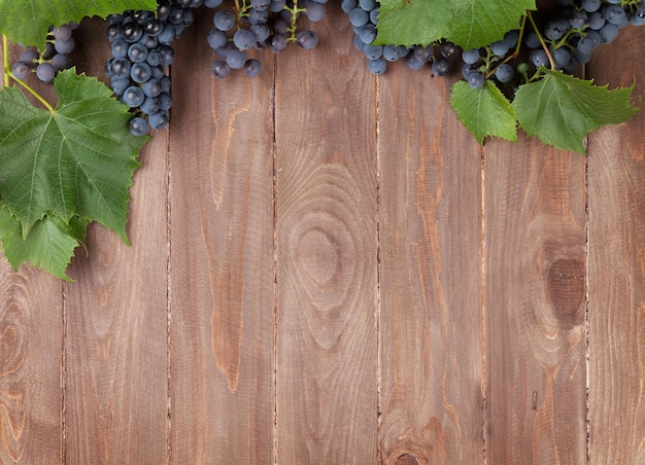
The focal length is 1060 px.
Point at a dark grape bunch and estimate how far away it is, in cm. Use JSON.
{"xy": [46, 56], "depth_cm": 88.5}
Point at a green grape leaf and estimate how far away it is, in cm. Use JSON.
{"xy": [569, 109], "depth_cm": 85.1}
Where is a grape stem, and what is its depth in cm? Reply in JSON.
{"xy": [542, 41], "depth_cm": 85.5}
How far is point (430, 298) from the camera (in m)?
0.926
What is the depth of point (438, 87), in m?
0.916
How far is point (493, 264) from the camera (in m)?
0.924
